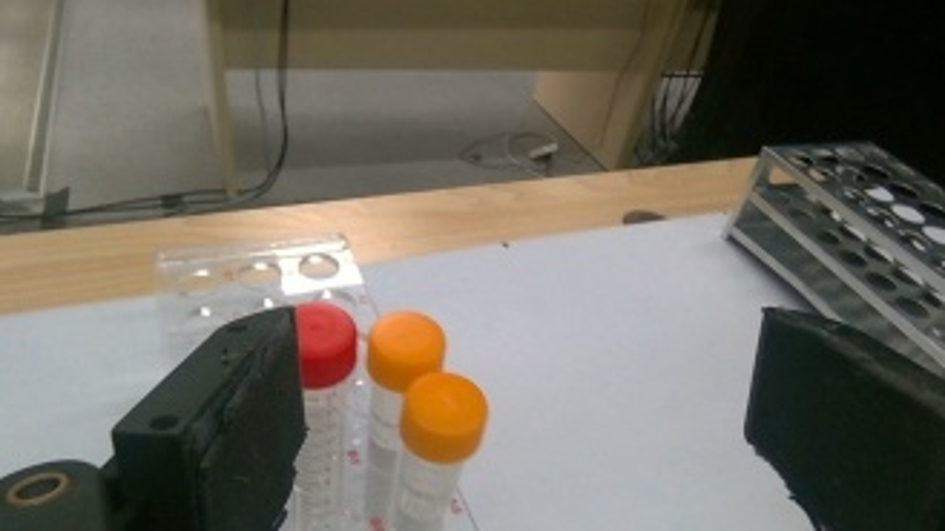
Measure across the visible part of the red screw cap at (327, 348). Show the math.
True size ≈ 2.2 cm
Opposite edges: (327, 302), (327, 388)
Apparent size = 388 − 302 = 86 px
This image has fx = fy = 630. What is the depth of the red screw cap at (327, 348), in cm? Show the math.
Distance from the camera = focal length × true size / apparent size = 630 × 2.2 / 86 = 16.1 cm
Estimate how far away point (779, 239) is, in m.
0.425
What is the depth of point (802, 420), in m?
0.088
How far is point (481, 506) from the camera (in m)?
0.269
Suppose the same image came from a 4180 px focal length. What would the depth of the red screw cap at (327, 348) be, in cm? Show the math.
Distance from the camera = focal length × true size / apparent size = 4180 × 2.2 / 86 = 106.9 cm
